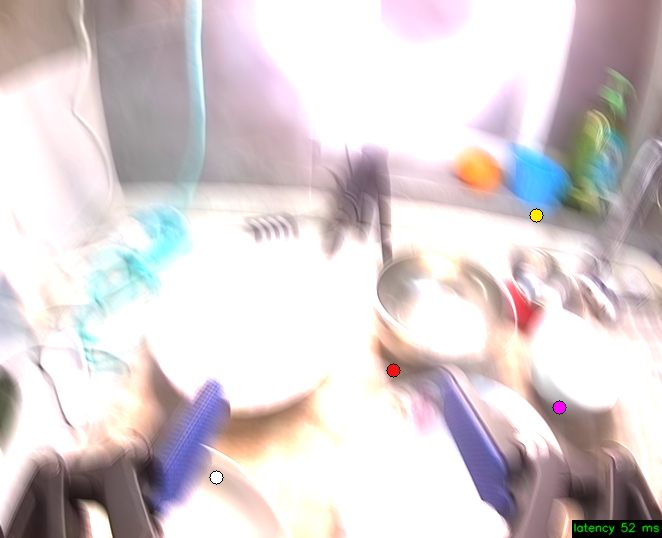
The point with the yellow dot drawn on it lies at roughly 50.3 cm from the camera.
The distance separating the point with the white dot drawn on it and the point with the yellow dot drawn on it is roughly 59.3 cm.
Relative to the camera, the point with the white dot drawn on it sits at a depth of 20.9 cm.
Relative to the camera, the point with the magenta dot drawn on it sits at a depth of 24.4 cm.
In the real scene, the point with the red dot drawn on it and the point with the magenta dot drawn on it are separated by 17.4 cm, point to point.
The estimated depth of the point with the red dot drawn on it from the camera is 31.3 cm.
